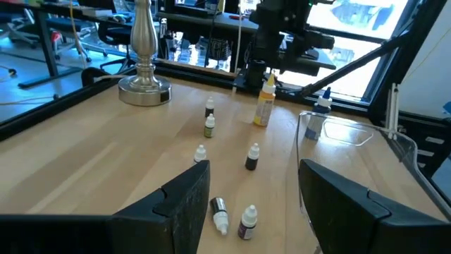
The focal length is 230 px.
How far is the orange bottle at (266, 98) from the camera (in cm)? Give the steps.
Physical span ≈ 11.8 cm
Opposite edges: (260, 125), (272, 73)
Span in pixels = √((272 - 260)² + (125 - 73)²) = 53 px
Distance from the camera = focal length · physical span / span in pixels = 230 · 11.8 / 53 = 51.2 cm
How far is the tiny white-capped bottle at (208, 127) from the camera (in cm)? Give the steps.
Physical span ≈ 4.7 cm
Opposite edges: (208, 137), (210, 114)
Span in pixels = √((210 - 208)² + (137 - 114)²) = 23 px
Distance from the camera = focal length · physical span / span in pixels = 230 · 4.7 / 23 = 47.0 cm
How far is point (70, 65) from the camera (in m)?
3.353
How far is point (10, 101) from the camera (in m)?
2.257
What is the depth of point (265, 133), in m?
0.505
